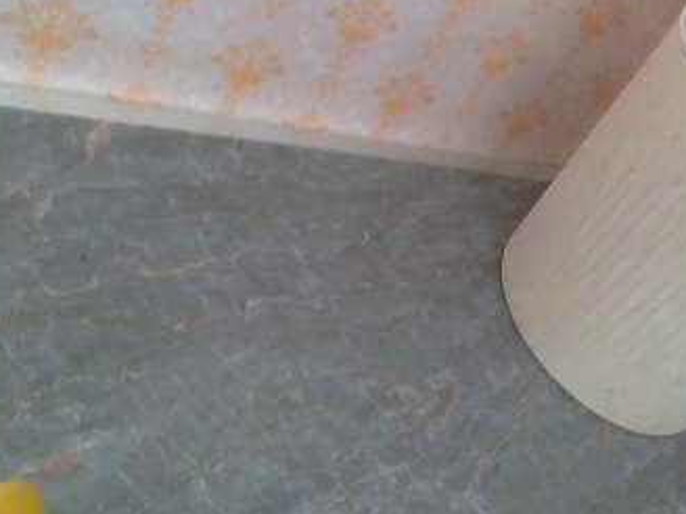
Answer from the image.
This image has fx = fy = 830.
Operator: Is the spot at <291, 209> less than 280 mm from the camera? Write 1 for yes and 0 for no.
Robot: 0
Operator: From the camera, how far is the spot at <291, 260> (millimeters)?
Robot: ~579 mm
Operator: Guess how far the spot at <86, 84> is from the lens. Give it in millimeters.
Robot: ~610 mm
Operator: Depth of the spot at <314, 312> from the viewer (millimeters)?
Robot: ~558 mm
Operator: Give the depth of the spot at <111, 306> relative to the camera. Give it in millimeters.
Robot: ~494 mm
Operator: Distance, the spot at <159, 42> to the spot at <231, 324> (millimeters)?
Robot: ~218 mm
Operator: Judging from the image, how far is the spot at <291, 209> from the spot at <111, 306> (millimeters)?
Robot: ~162 mm
